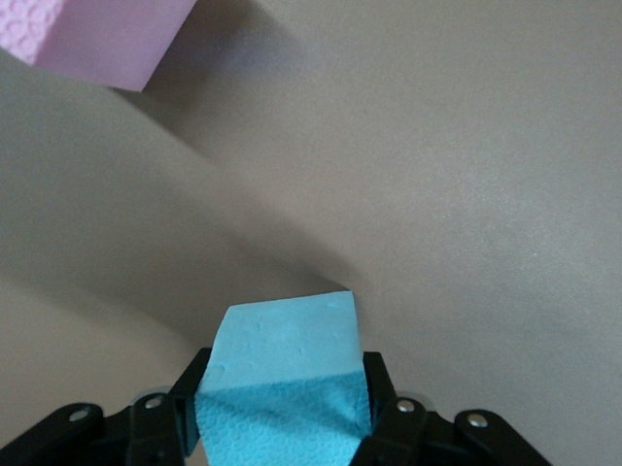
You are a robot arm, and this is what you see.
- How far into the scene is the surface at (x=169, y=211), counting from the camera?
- Approx. 165 mm
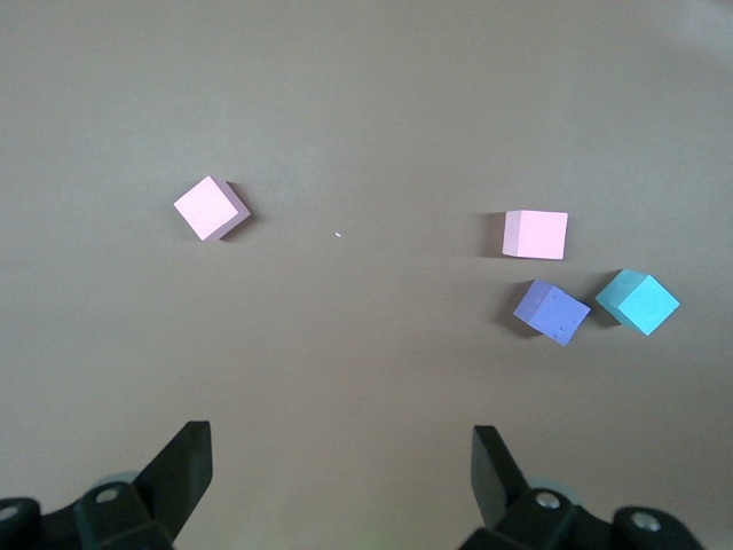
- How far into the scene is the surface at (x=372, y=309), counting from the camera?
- Approx. 643 mm
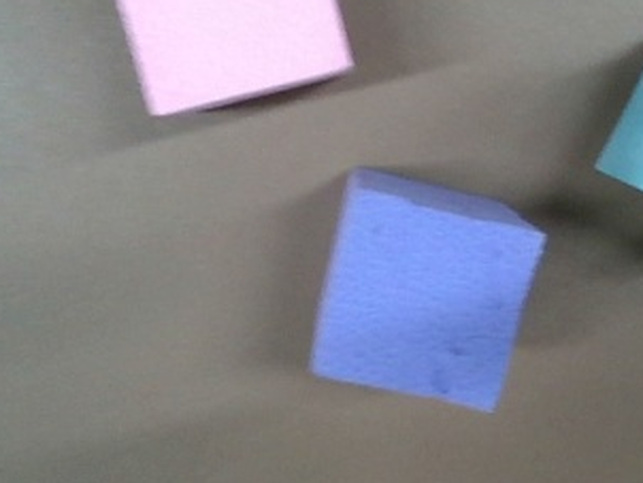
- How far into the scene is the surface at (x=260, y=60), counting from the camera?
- Approx. 240 mm
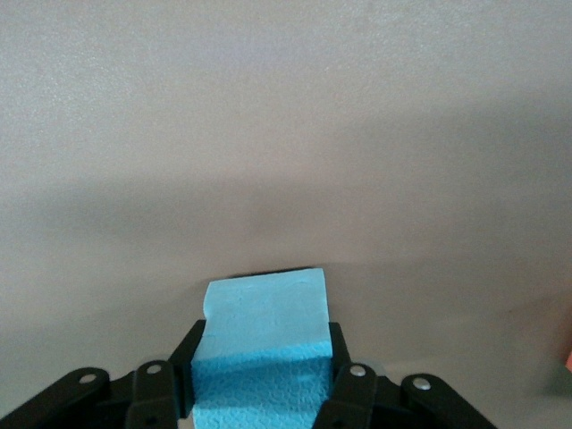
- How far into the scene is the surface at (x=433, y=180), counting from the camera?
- Approx. 166 mm
